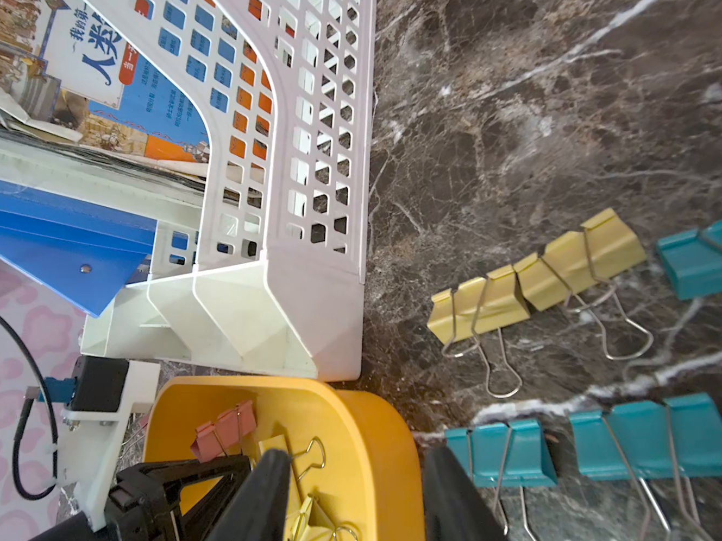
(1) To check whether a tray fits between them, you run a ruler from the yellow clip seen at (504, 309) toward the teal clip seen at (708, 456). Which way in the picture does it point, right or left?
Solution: right
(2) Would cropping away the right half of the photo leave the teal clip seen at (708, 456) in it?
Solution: no
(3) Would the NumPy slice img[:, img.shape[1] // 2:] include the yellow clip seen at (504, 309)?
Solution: yes
